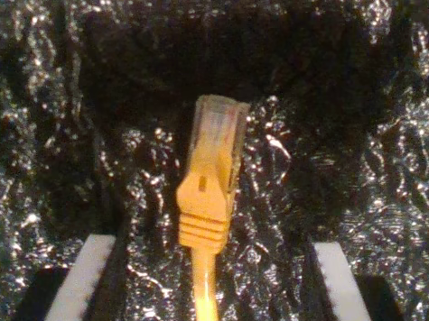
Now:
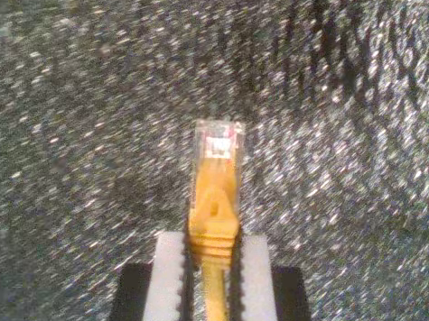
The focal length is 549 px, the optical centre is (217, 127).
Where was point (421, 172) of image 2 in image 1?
out of view
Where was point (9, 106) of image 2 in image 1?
out of view
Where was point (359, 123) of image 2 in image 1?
out of view
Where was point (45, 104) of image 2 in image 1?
out of view
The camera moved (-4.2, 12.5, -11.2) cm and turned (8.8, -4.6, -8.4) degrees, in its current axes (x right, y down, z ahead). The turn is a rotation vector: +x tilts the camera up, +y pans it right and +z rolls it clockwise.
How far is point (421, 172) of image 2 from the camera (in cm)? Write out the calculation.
Match in image 1: out of view, so can't triangulate
Depth ~ 28.0 cm
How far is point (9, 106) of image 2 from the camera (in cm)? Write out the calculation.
Match in image 1: out of view, so can't triangulate
Depth ~ 27.2 cm
